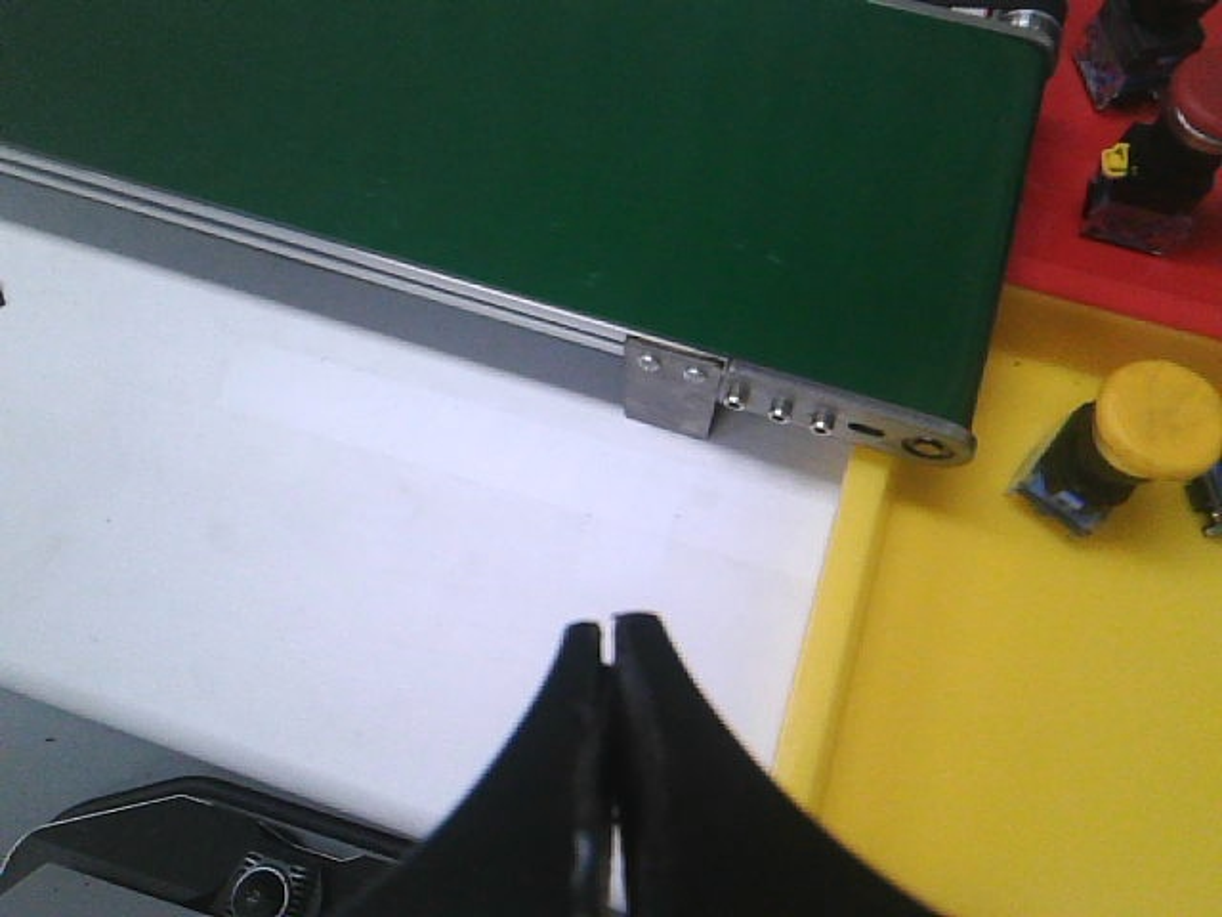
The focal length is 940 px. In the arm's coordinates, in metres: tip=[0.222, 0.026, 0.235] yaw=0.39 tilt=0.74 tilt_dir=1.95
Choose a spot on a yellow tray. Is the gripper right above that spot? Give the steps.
Yellow tray: pixel (1003, 726)
Going straight down, the gripper lands at: (619, 773)
Error right in the picture ~ 0.131 m
Error up in the picture ~ 0.013 m
Picture right, in the arm's axes = (cos(yaw), sin(yaw)) = (cos(0.39), sin(0.39)) = (0.925, 0.380)
Picture up, in the arm's axes = (-sin(yaw), cos(yaw)) = (-0.380, 0.925)
Move = error right * picture right + error up * picture up = 0.131 * (0.925, 0.380) + 0.013 * (-0.380, 0.925) = (0.116, 0.062) m
Goal = tip + move = (0.222, 0.026) + (0.116, 0.062) = (0.338, 0.088) m
Distance to move = sqrt(0.116**2 + 0.062**2) = 0.132 m
Lined up (within 0.02 m)? 0.132 >= 0.02, so no
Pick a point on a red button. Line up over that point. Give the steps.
Red button: pixel (1198, 77)
Going straight down, the gripper lands at: (619, 773)
Error right in the picture ~ 0.201 m
Error up in the picture ~ 0.217 m
Picture right, in the arm's axes = (cos(yaw), sin(yaw)) = (cos(0.39), sin(0.39)) = (0.925, 0.380)
Picture up, in the arm's axes = (-sin(yaw), cos(yaw)) = (-0.380, 0.925)
Move = error right * picture right + error up * picture up = 0.201 * (0.925, 0.380) + 0.217 * (-0.380, 0.925) = (0.103, 0.277) m
Goal = tip + move = (0.222, 0.026) + (0.103, 0.277) = (0.325, 0.303) m
Distance to move = sqrt(0.103**2 + 0.277**2) = 0.296 m
Lined up already (within 0.02 m)? 0.296 >= 0.02, so no
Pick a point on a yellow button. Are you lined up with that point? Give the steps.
Yellow button: pixel (1156, 409)
Going straight down, the gripper lands at: (619, 773)
Error right in the picture ~ 0.161 m
Error up in the picture ~ 0.097 m
Picture right, in the arm's axes = (cos(yaw), sin(yaw)) = (cos(0.39), sin(0.39)) = (0.925, 0.380)
Picture up, in the arm's axes = (-sin(yaw), cos(yaw)) = (-0.380, 0.925)
Move = error right * picture right + error up * picture up = 0.161 * (0.925, 0.380) + 0.097 * (-0.380, 0.925) = (0.112, 0.151) m
Goal = tip + move = (0.222, 0.026) + (0.112, 0.151) = (0.334, 0.177) m
Distance to move = sqrt(0.112**2 + 0.151**2) = 0.188 m
Lined up (within 0.02 m)? 0.188 >= 0.02, so no
